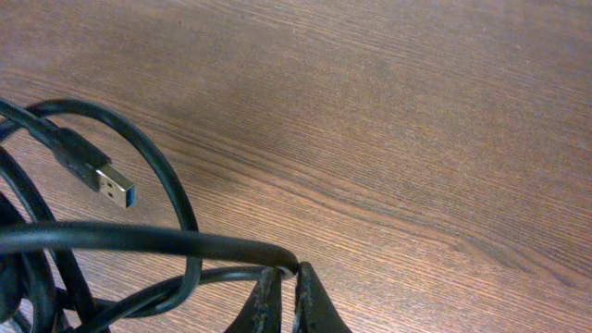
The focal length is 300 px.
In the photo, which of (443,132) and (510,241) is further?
(443,132)

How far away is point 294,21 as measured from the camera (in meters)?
0.323

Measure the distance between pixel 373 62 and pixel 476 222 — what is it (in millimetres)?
181

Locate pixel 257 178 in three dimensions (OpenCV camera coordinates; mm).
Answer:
(-31, 11, 261)

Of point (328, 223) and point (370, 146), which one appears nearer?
point (328, 223)

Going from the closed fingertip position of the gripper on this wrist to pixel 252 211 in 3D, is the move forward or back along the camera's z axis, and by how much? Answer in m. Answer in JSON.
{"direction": "forward", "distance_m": 0.156}

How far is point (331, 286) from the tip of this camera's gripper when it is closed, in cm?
15.4

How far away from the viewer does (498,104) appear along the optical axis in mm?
301

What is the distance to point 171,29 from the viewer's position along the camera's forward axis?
0.311 meters

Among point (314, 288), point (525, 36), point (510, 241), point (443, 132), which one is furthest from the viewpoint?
point (525, 36)

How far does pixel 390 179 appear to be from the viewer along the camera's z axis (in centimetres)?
26.7

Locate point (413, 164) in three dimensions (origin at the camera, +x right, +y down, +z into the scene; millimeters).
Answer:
(109, -1, 273)

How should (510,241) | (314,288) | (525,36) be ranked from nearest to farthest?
(314,288), (510,241), (525,36)

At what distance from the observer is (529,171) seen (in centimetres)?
27.8

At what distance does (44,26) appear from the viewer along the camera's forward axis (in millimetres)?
303

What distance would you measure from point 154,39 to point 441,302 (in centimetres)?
35.8

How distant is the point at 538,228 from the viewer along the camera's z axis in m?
0.259

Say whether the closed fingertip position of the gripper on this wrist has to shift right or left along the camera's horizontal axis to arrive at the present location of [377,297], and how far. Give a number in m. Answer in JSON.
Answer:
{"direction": "right", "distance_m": 0.066}

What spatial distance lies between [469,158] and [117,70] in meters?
0.347

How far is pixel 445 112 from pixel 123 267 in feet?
1.039

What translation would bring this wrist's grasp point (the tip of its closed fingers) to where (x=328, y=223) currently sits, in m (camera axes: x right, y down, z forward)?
(0.030, 0.013, 0.156)

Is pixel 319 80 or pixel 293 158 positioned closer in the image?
pixel 293 158

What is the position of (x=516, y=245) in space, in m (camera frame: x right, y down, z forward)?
(0.190, 0.068, 0.253)

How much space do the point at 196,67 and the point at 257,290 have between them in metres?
0.272

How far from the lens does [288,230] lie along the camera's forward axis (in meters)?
0.247

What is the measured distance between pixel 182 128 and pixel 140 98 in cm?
5.3

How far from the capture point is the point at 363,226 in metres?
0.251
